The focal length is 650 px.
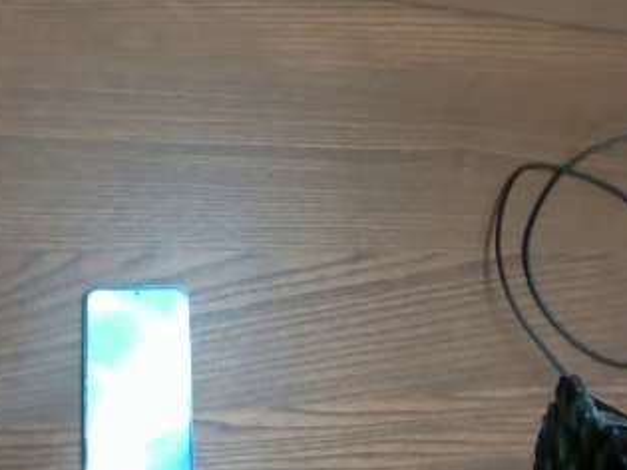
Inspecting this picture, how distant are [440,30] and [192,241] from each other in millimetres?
346

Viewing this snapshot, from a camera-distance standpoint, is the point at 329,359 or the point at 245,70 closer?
the point at 329,359

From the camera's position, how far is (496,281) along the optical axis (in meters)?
0.611

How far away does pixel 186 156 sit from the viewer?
0.521m

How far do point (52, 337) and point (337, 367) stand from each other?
0.725ft

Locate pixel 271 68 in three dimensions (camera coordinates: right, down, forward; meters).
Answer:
(-0.038, -0.149, 0.573)

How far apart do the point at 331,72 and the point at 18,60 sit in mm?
274

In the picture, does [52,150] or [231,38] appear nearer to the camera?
[52,150]

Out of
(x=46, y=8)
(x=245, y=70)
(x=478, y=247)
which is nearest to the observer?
(x=46, y=8)

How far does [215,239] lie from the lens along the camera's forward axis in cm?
51.4

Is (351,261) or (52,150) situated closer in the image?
(52,150)

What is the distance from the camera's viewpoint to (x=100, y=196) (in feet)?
1.593

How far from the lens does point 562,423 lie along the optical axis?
0.329ft

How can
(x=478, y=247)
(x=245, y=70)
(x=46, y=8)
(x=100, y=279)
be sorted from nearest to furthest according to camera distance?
(x=100, y=279) → (x=46, y=8) → (x=245, y=70) → (x=478, y=247)

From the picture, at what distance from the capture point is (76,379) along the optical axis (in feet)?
1.471

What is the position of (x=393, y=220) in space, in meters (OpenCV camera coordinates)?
(0.069, -0.014, 0.584)

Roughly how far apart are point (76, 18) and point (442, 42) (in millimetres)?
358

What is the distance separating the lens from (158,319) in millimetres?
473

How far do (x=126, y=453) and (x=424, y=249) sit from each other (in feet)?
0.991

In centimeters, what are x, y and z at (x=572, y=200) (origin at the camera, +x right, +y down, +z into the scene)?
(25.5, -3.6, 67.2)

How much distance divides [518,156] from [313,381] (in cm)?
31.2

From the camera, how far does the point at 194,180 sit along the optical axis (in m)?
0.519

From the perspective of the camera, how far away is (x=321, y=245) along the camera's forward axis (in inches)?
21.63
